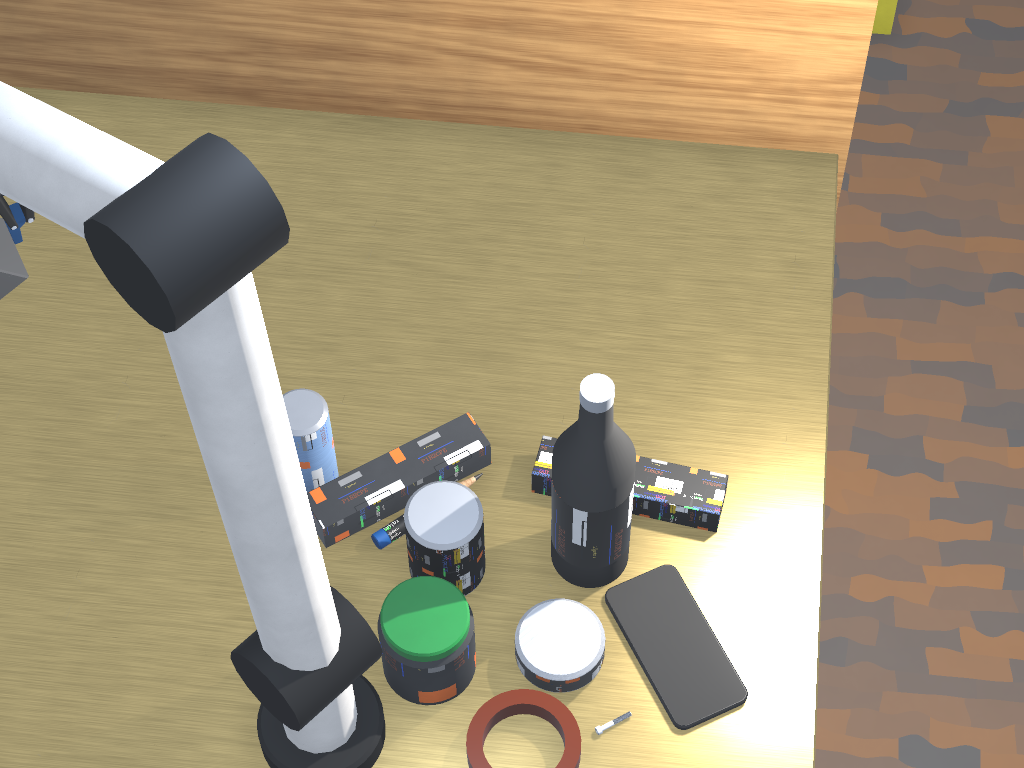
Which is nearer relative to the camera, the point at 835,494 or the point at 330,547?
the point at 330,547

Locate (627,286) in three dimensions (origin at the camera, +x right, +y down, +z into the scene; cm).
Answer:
(12.2, -10.3, 223.9)

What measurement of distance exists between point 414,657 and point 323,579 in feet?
0.733

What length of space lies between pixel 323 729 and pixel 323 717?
0.026 m

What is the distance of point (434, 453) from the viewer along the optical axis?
2.083 metres

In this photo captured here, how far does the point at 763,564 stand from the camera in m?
2.059

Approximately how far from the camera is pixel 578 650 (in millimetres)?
1973

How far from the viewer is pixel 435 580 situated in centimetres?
193.4

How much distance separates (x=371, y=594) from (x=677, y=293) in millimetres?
471

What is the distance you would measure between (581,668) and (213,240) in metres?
0.778

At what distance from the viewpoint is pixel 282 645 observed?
5.709 ft

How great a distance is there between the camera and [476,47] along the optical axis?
225.2 cm

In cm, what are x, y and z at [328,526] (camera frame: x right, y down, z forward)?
(-17.7, 13.8, 204.1)

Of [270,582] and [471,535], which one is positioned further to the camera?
[471,535]

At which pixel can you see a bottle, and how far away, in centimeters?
(592, 491), 189.0 centimeters

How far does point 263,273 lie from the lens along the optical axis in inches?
88.68

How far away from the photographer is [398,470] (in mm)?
2073

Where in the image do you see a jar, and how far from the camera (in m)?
[427,640], 1.901 m
